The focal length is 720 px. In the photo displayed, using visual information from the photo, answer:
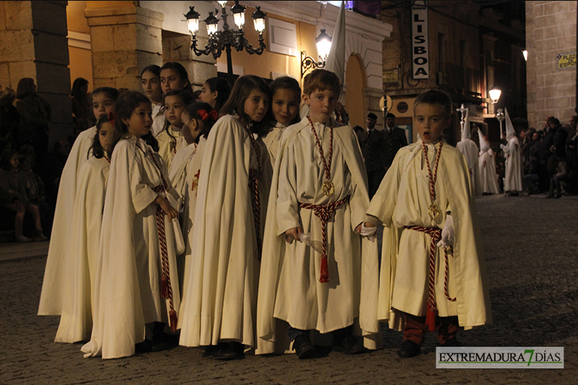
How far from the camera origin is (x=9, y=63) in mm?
12477

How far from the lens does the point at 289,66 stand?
20.0 m

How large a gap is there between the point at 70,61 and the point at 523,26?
120 feet

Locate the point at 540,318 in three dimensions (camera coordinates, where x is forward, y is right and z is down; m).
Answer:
(5.13, 1.79, 0.90)

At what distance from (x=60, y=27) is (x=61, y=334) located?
29.9 feet

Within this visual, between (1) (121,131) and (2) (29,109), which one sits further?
(2) (29,109)

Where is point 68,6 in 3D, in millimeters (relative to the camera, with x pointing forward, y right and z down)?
(15602, -4761, -4034)

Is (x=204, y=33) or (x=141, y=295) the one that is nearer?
(x=141, y=295)

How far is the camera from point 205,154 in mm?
4387

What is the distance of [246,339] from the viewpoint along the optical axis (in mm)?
4246

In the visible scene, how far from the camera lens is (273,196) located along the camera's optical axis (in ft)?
14.3

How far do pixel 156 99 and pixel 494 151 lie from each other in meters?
21.2

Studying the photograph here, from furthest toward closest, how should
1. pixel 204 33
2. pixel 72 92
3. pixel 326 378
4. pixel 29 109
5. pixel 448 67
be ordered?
pixel 448 67 → pixel 204 33 → pixel 72 92 → pixel 29 109 → pixel 326 378

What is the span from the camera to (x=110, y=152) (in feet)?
16.0

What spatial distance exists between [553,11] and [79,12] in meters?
15.8

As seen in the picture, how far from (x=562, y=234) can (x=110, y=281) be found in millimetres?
7477

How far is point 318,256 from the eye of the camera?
14.0ft

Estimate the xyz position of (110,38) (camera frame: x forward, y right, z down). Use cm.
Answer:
(1444, -357, -308)

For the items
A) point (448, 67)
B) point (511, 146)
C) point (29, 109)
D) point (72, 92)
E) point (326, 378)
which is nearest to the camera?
point (326, 378)

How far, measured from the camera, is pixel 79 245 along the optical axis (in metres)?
4.93

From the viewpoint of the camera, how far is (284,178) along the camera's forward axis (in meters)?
4.31

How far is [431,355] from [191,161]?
2013mm
